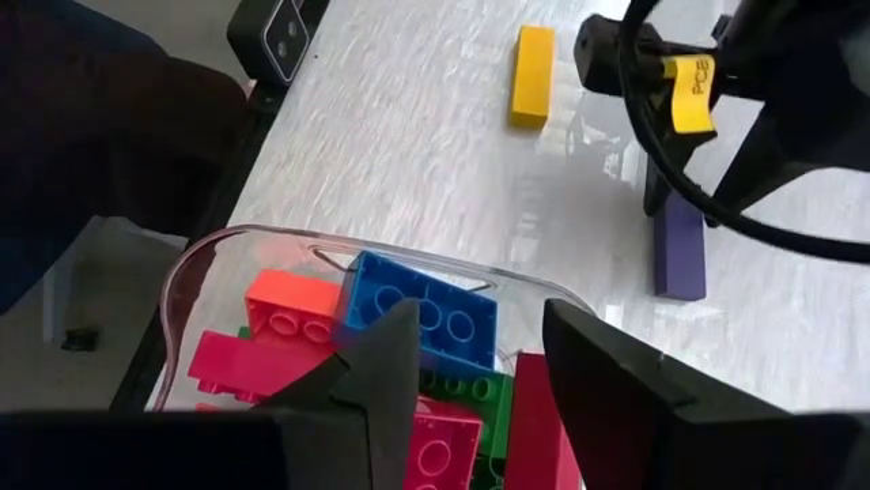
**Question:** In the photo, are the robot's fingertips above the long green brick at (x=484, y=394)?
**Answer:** Yes.

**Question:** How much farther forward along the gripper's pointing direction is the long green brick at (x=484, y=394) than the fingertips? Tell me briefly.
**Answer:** About 53 millimetres along the axis.

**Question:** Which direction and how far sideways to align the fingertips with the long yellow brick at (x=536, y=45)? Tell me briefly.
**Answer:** Maybe 63 millimetres to the right.

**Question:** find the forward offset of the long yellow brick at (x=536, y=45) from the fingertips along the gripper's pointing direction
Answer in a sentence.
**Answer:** It's 256 millimetres.

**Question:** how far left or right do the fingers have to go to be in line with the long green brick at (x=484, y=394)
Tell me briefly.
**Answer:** 10 millimetres to the right.

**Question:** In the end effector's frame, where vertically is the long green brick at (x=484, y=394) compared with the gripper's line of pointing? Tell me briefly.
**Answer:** 65 millimetres down.

